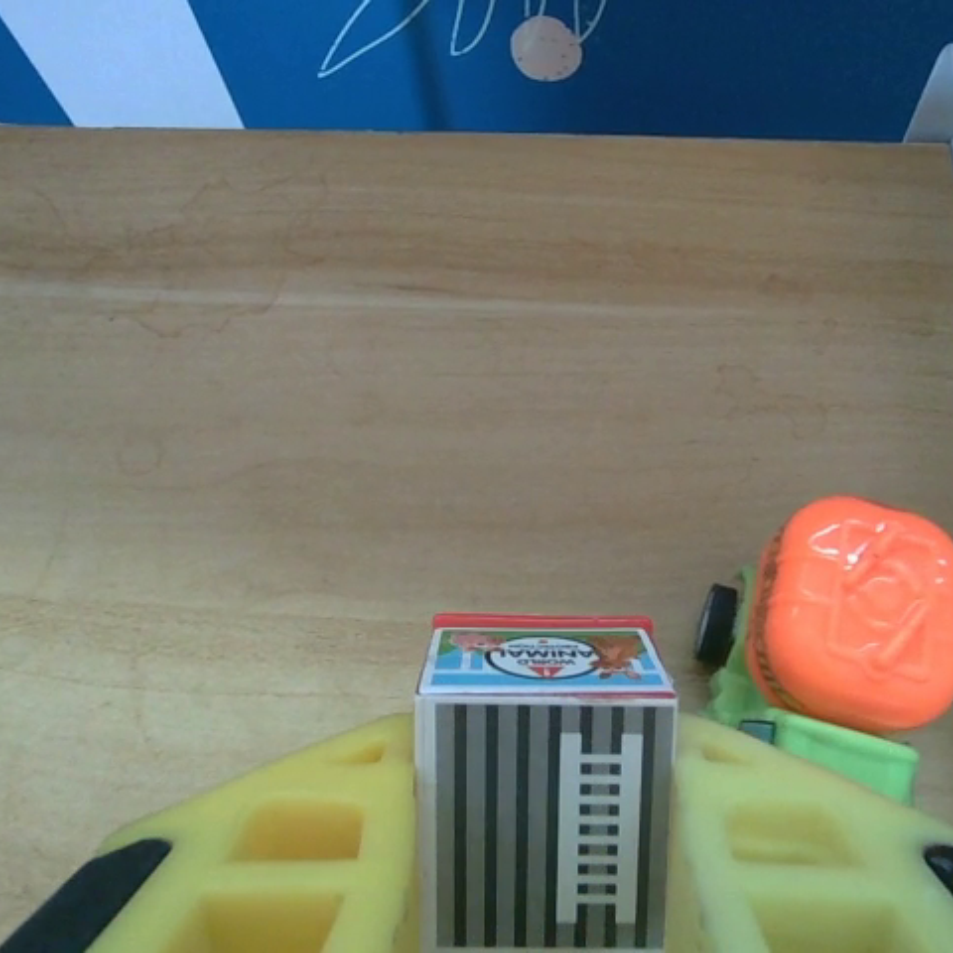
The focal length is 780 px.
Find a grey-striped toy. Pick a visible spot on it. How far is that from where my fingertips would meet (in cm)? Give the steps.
Where the fingertips would meet: pixel (545, 755), depth ≈ 9.4 cm
Grey-striped toy: pixel (543, 844), depth ≈ 7.0 cm
Ahead = object depth - fingertip depth = 7.0 - 9.4 = -2.4 cm
Right of the fingertips ≈ -0.1 cm
Down from the fingertips ≈ 0.0 cm
Total distance = sqrt(ahead^2 + right^2 + down^2) = sqrt((-2.4)^2 + (-0.1)^2 + 0.0^2) = 2.4 cm
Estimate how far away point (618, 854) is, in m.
0.061
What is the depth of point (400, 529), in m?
0.143
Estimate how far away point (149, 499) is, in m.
0.149
